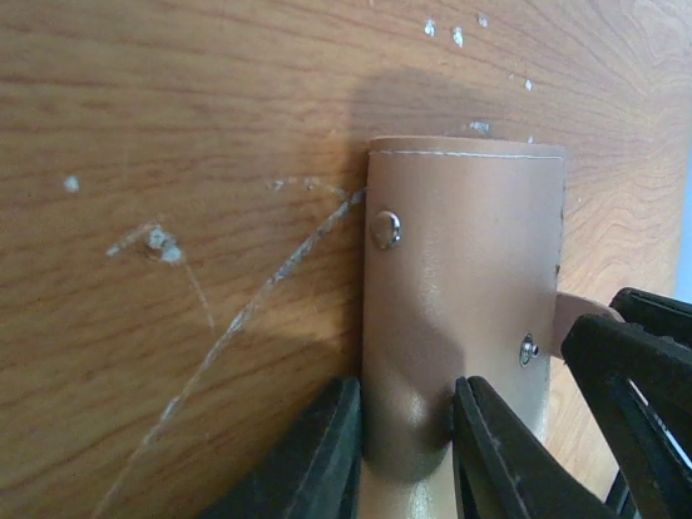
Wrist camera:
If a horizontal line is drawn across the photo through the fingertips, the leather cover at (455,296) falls above it.
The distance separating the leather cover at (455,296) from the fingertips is 2.5 cm.
